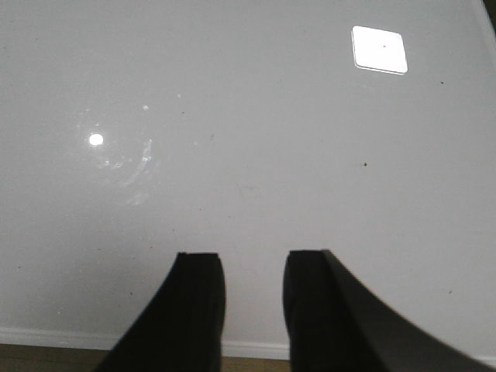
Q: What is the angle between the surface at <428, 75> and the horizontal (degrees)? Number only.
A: 0
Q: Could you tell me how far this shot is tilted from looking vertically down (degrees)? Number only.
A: 28
